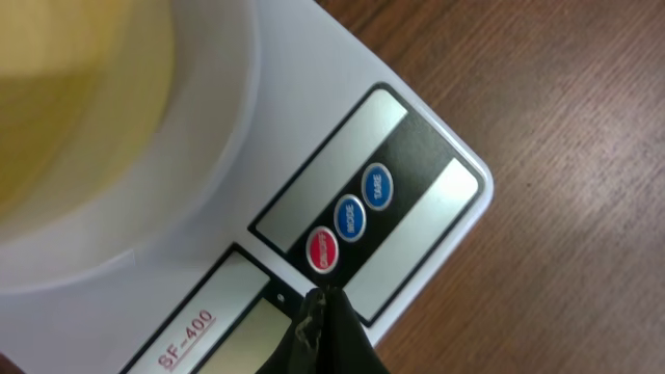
Q: How far forward must the end effector still travel before its fingertips draw level with the scale at (x=345, y=207)?
(A) 30mm
(B) 15mm
A: (A) 30mm
Q: The yellow scoop at (x=86, y=50) sits on which side of the fingers, left or right?
(A) left
(B) right
A: (A) left
Q: side-to-side offset of the scale at (x=345, y=207) from fingertips
I need it in millimeters.
A: right: 5mm
Q: To line the tool tip up with the scale at (x=345, y=207), do you move up or down in the image?
(A) up
(B) down
A: (A) up
